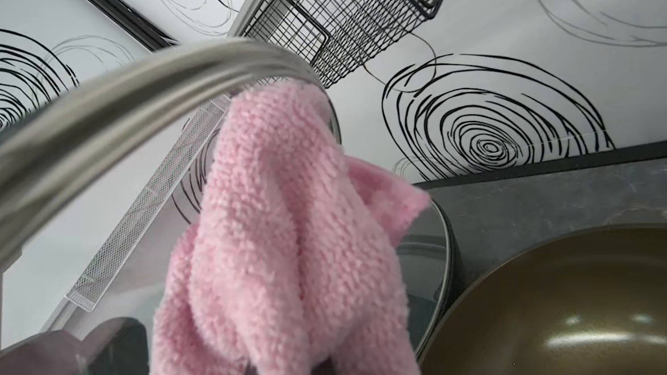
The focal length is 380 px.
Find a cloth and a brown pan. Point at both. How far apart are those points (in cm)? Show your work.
Cloth: at (273, 242), depth ≈ 8.5 cm
Brown pan: at (640, 360), depth ≈ 28.1 cm
Difference across the image ≈ 29.1 cm
Depth difference = 28.1 - 8.5 = 19.6 cm
Distance = √(difference across the image² + depth difference²) = √(29.1² + 19.6²) = 35.1 cm
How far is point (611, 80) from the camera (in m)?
0.399
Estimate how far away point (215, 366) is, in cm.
9.1
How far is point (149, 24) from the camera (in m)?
0.835
